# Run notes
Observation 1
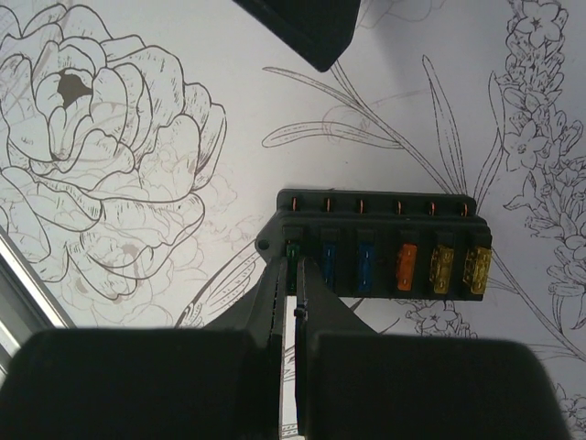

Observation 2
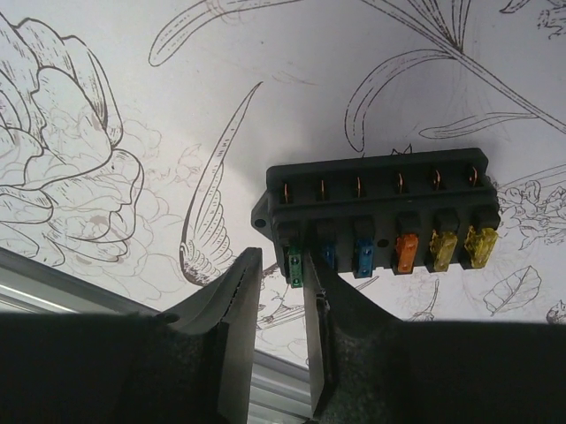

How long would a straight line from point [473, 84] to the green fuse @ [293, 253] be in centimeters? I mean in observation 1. 11.4
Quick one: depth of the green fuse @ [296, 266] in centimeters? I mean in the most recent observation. 14.5
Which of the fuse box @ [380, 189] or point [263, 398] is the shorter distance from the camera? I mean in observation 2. fuse box @ [380, 189]
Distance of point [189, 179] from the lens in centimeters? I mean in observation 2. 15.8
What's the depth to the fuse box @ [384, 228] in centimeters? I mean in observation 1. 15.2
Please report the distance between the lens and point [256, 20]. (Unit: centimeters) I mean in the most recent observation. 11.6
